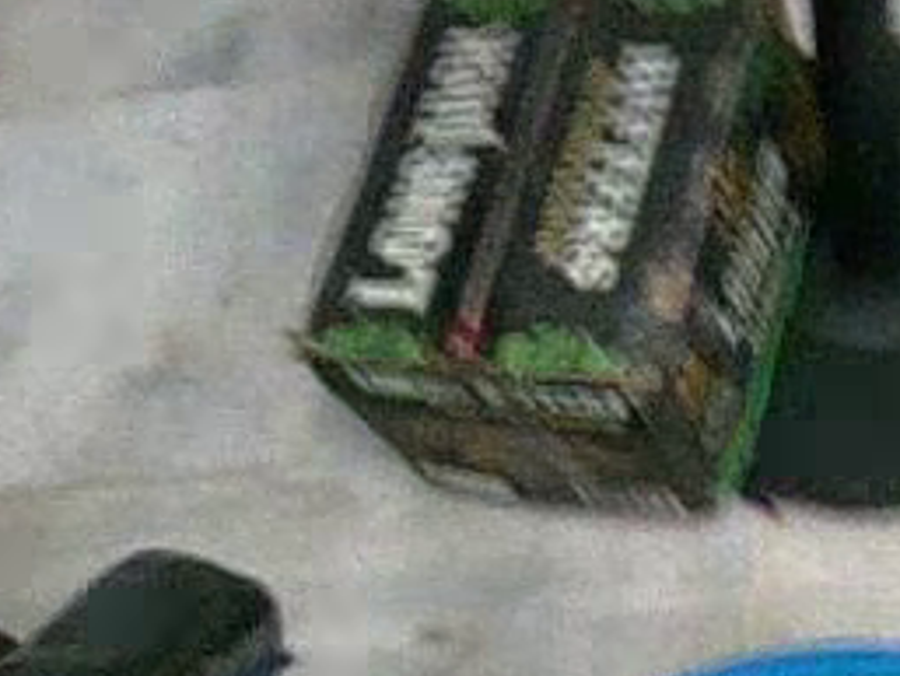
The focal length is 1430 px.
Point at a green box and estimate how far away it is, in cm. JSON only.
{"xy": [558, 295], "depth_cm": 63.1}
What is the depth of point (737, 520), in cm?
73.7
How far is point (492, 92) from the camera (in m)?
0.690
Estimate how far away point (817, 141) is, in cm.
72.5
